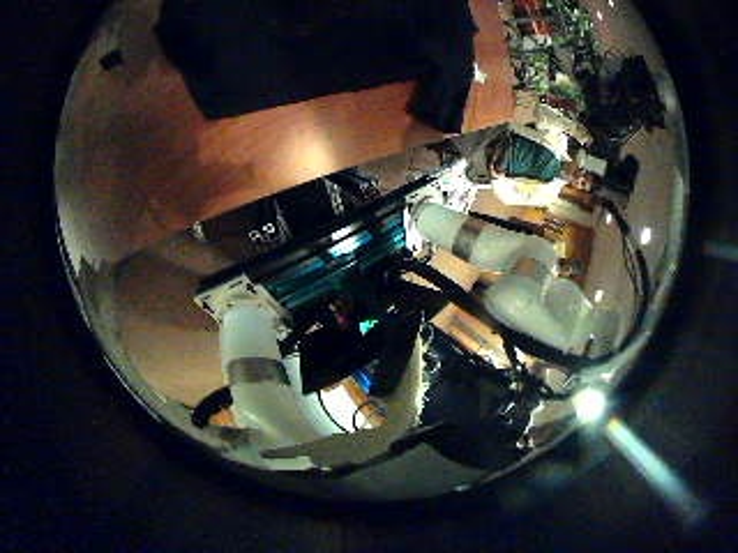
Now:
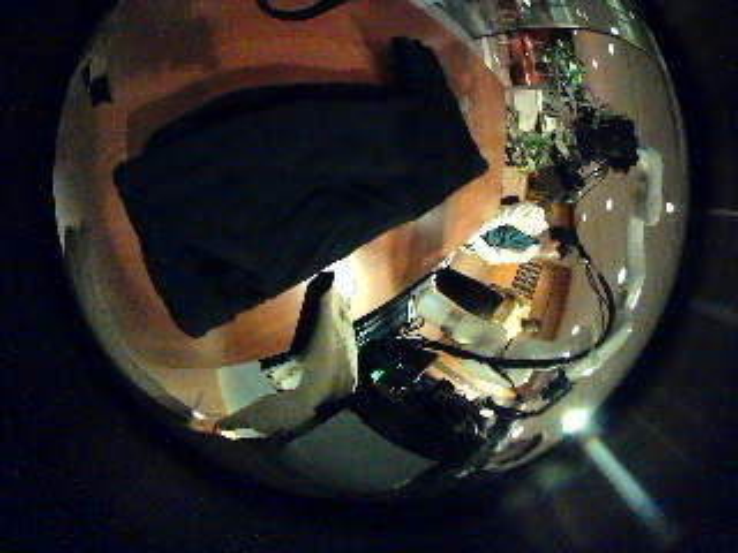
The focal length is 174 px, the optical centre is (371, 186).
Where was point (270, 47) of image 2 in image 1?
out of view
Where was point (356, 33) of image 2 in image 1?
out of view
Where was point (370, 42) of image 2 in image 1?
out of view
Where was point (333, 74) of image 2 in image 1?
out of view
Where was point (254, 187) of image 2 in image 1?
out of view
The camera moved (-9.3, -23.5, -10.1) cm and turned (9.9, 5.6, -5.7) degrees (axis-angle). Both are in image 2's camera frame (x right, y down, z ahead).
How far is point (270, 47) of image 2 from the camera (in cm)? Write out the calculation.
Match in image 1: out of view, so can't triangulate
Estimated depth ≈ 13.5 cm
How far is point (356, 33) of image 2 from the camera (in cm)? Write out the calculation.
Match in image 1: out of view, so can't triangulate
Estimated depth ≈ 18.7 cm
